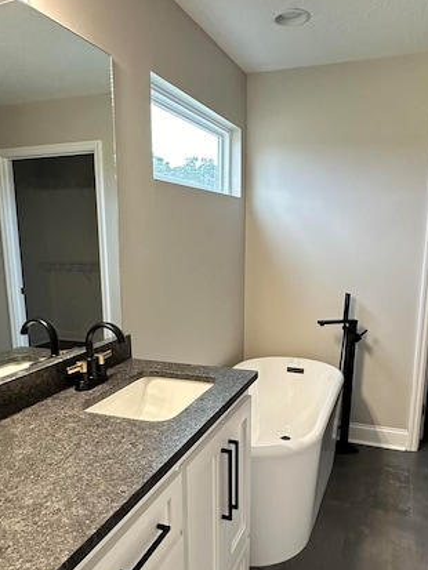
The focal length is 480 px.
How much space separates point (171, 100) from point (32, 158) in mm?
1096

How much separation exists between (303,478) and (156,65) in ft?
6.28

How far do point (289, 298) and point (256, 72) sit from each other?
1.51 m

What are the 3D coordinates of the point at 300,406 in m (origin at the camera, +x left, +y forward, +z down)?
(-0.58, 3.16, 0.83)

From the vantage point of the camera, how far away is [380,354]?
3202 mm

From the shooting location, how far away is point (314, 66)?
3.20 m

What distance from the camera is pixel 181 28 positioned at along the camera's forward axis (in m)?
2.39

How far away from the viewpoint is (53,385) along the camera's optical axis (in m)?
1.57

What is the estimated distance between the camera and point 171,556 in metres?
1.16

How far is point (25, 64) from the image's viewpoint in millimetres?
1547

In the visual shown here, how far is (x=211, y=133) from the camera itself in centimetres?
311

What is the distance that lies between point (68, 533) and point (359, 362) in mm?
2765

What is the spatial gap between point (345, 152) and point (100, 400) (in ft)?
7.77

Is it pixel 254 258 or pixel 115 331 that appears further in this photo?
pixel 254 258

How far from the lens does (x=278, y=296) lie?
136 inches

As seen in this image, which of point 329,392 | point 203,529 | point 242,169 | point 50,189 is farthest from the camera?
point 242,169

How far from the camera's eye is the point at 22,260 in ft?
4.99

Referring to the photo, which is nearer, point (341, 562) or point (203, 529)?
point (203, 529)

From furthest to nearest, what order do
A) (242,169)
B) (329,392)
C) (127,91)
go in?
(242,169)
(329,392)
(127,91)

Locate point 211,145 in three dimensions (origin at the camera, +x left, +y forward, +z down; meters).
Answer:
(0.01, 3.12, -0.84)

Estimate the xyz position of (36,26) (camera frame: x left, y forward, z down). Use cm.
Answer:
(54, 156, -77)

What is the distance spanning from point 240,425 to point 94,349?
23.9 inches

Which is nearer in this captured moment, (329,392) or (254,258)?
(329,392)
